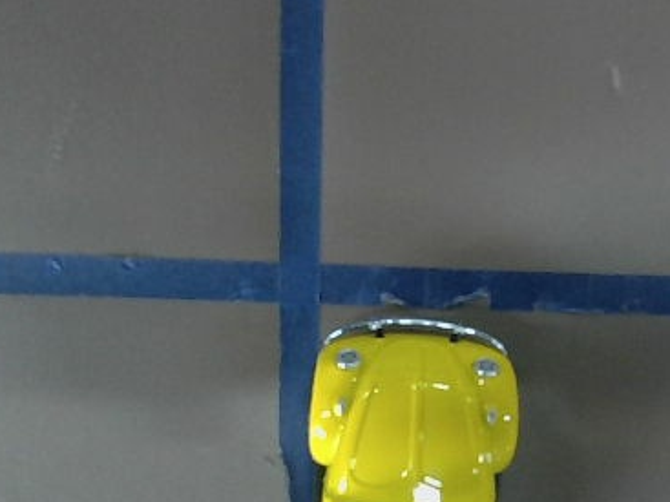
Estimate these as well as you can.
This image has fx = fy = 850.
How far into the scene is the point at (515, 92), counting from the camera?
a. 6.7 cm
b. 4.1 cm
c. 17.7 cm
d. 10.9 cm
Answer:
c
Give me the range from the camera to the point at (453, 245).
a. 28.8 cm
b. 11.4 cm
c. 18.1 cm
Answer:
c
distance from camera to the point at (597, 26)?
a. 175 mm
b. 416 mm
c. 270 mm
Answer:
a
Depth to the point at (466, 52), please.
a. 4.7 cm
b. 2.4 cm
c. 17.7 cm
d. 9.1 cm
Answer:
c
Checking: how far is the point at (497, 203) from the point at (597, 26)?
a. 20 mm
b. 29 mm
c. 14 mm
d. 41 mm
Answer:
d
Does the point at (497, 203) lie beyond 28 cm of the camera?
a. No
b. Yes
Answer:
a
